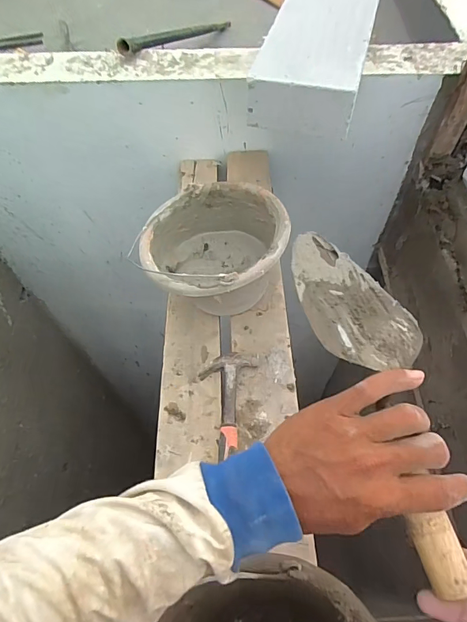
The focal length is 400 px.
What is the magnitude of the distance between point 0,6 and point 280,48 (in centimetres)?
138.0

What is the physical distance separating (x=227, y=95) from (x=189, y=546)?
923 millimetres

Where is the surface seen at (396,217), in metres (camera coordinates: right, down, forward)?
(0.487, -0.278, 1.190)

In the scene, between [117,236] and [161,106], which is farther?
[117,236]

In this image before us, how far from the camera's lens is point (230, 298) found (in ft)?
2.554

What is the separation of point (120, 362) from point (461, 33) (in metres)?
1.884

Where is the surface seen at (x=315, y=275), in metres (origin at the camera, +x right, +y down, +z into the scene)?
(0.072, -0.031, 0.349)

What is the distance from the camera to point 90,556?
25.2cm

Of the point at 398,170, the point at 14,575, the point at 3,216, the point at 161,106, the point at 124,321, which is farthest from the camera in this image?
the point at 124,321

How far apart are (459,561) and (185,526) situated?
7.29 inches

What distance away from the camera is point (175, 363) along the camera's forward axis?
72.8cm

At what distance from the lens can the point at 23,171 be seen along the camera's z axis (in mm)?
1112

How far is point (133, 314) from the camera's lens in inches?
68.61

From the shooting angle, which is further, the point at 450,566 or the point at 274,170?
the point at 274,170

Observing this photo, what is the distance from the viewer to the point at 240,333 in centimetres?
74.7

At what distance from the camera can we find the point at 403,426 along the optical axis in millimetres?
270

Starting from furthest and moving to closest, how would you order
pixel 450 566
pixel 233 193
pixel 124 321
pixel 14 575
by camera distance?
pixel 124 321 → pixel 233 193 → pixel 450 566 → pixel 14 575

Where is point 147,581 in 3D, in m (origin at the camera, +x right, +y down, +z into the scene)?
(-0.054, 0.172, 0.253)

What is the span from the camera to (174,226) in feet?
2.445

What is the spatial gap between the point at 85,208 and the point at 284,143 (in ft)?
2.070

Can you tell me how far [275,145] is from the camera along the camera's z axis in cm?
102.3

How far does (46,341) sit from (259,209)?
1398 mm

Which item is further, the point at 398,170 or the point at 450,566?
the point at 398,170
